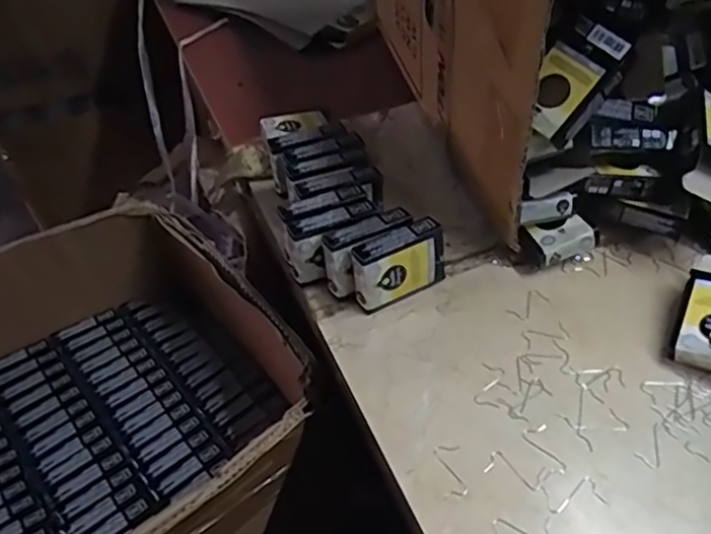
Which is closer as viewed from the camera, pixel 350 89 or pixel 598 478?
pixel 598 478

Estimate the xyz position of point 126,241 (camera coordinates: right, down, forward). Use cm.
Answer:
(-26.4, -3.0, 75.1)

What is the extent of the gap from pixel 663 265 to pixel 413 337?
0.225 meters

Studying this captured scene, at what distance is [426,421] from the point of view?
43.1 centimetres

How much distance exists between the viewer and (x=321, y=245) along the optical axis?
1.633 ft

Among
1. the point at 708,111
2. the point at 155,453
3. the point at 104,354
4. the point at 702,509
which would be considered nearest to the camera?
the point at 702,509

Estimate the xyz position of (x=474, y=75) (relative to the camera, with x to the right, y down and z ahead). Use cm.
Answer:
(9.9, -15.9, 52.2)

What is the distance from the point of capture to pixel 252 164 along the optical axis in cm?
64.9

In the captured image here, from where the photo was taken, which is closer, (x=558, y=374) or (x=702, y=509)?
(x=702, y=509)

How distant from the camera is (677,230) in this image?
1.645 feet

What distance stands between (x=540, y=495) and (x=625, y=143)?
0.283 metres

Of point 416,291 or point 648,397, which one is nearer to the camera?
point 648,397

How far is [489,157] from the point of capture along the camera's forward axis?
0.513 meters

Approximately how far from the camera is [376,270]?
479 mm

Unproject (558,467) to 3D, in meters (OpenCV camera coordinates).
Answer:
(0.130, 0.128, 0.398)

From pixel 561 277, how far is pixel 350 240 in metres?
0.183

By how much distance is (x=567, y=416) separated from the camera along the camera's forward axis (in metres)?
0.425

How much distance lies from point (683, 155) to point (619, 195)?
0.185ft

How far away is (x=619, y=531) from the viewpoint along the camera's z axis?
0.366 meters

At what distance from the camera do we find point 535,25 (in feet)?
1.267

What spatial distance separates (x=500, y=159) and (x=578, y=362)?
0.165 m

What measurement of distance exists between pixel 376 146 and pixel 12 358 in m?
0.453

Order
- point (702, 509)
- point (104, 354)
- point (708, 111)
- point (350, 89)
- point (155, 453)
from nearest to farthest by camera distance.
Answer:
point (702, 509), point (708, 111), point (155, 453), point (104, 354), point (350, 89)
